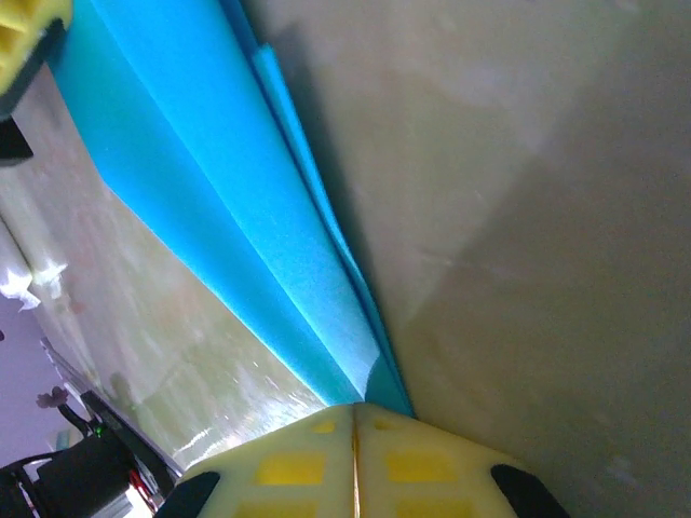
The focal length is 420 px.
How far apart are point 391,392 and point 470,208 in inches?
1.65

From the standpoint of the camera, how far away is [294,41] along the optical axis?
6.3 cm

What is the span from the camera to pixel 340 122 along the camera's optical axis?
0.063 metres

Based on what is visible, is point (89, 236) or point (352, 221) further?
point (89, 236)

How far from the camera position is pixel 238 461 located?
0.067 meters

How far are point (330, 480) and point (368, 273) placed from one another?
3.3 cm

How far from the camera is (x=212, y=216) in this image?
0.314ft

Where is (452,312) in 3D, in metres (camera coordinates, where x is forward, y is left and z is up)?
(0.064, -0.016, -0.008)

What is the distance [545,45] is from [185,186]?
0.082 meters

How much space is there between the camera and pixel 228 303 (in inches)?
4.34

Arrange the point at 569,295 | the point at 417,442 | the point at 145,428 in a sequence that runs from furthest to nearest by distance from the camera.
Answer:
the point at 145,428
the point at 417,442
the point at 569,295

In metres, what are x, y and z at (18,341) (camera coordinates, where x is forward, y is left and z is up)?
(0.583, 0.462, -0.115)

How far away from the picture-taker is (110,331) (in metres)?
0.243

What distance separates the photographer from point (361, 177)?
0.065 meters

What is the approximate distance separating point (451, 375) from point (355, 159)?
0.038m

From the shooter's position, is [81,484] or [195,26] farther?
[81,484]

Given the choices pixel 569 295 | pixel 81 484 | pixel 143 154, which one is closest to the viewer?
pixel 569 295

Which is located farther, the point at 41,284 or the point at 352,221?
the point at 41,284

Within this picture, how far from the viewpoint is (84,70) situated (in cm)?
10.9

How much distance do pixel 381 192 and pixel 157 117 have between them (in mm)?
61

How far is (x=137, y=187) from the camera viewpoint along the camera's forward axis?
117mm

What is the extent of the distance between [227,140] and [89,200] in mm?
119

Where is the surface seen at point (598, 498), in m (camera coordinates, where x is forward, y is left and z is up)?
(0.060, -0.036, -0.034)
